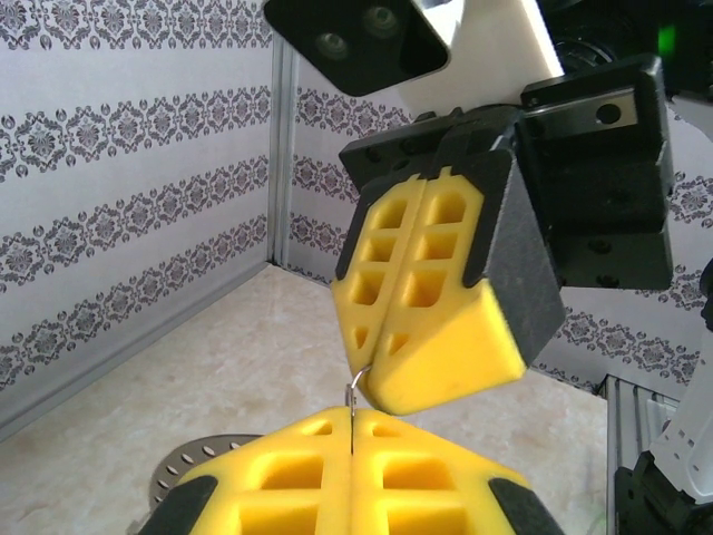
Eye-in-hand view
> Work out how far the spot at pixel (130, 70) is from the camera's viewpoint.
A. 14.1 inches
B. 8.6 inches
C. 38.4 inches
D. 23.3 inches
D. 23.3 inches
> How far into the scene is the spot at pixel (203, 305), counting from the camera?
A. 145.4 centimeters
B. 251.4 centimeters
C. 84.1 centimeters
C. 84.1 centimeters
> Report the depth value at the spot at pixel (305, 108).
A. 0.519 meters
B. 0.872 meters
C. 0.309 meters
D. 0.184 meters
B. 0.872 meters
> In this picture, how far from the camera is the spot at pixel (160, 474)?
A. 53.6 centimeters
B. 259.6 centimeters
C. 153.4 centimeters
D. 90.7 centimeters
A. 53.6 centimeters
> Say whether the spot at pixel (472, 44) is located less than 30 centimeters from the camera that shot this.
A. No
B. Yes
B. Yes
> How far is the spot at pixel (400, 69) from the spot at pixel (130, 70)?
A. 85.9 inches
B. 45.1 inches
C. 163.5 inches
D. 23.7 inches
D. 23.7 inches
